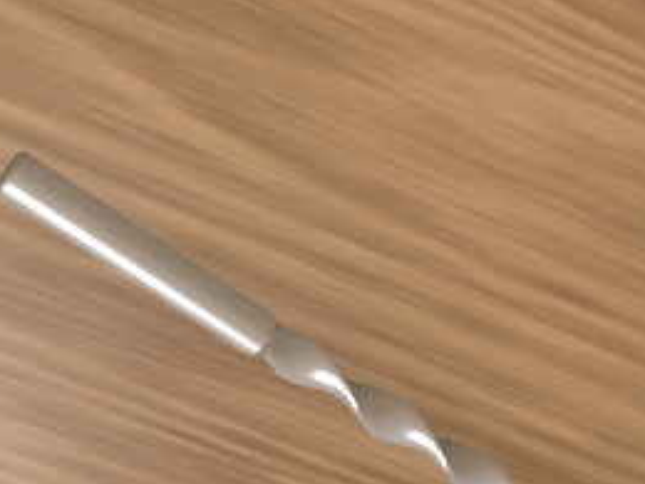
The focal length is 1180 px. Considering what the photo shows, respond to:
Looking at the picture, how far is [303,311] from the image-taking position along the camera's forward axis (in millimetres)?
138

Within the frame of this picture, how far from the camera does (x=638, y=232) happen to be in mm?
137

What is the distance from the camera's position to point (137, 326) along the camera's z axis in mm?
137

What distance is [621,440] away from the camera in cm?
14.9

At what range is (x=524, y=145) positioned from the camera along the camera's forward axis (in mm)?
131

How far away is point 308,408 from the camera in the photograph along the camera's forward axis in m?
0.144

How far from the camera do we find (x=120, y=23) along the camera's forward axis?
121 millimetres

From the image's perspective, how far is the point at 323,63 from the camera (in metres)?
0.125

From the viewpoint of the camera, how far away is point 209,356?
0.139m
